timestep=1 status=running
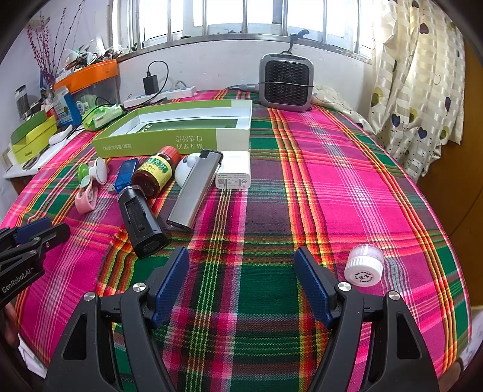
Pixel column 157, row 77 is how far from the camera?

54.3cm

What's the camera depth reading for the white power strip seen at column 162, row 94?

47.5cm

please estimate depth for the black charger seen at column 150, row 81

45.7cm

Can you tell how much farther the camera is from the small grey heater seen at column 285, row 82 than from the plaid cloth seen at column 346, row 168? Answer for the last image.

11.5cm

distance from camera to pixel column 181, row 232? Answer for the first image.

13.8cm

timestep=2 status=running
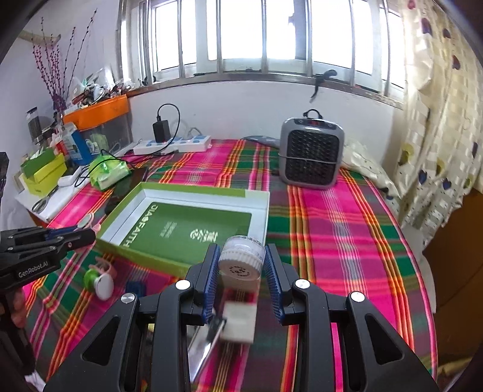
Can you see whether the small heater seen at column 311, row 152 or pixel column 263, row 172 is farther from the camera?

Pixel column 263, row 172

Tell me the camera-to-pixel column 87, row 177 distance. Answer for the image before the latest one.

16.0cm

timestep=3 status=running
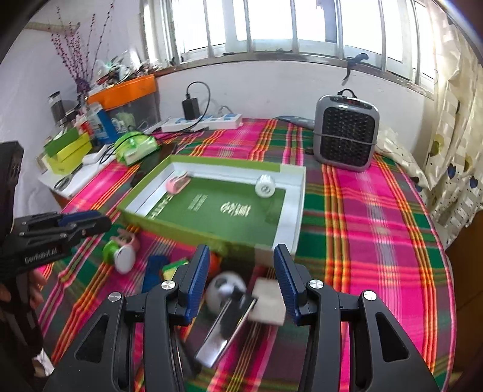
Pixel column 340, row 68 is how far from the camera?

36.7cm

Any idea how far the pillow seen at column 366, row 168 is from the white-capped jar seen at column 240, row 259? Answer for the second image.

44.4cm

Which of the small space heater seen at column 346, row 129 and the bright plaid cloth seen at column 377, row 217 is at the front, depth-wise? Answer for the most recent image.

The bright plaid cloth

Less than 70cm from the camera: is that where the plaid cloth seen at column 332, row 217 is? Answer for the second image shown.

Yes

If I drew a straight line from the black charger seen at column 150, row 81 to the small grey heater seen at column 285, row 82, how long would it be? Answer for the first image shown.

43.3cm

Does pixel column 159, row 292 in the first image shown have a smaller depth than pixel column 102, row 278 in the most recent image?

Yes

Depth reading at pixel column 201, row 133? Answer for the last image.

49.1cm

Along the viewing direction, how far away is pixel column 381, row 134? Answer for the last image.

35.8cm

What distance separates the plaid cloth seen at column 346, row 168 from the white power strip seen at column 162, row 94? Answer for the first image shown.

55.0cm

